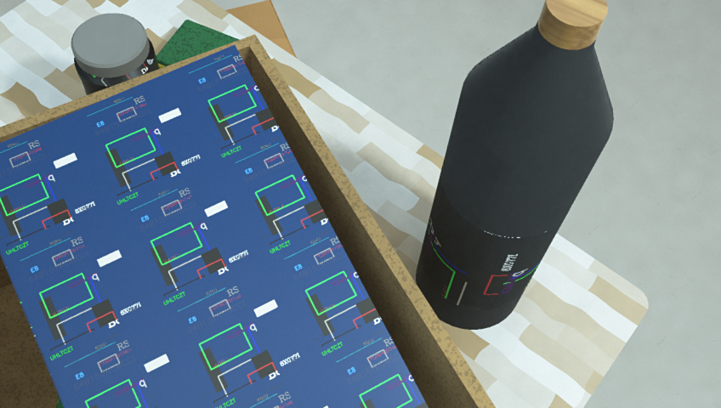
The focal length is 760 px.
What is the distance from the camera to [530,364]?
59.8 cm

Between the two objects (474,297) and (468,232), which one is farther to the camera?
(474,297)

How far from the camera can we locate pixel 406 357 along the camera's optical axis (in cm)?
49.3

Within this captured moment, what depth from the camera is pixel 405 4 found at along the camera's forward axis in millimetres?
1981

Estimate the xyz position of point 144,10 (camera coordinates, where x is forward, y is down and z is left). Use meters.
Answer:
(0.773, -0.197, 0.219)

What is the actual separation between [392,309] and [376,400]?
0.08 m

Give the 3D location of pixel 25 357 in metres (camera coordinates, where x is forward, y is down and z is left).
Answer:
(0.579, 0.117, 0.255)

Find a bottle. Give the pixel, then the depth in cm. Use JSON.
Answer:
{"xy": [514, 164], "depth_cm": 41.4}

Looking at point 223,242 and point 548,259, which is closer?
point 223,242

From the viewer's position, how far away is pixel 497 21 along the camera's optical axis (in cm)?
196.5

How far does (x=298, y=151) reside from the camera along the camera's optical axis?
52.7cm

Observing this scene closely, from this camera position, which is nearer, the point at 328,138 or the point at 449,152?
the point at 449,152

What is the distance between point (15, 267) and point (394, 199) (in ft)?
1.11

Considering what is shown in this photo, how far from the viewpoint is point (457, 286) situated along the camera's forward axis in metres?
0.56

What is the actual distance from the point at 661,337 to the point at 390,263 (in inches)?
49.47

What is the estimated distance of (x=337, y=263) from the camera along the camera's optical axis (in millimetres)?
433

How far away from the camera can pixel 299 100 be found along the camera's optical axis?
0.72m

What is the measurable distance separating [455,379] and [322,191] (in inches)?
6.30
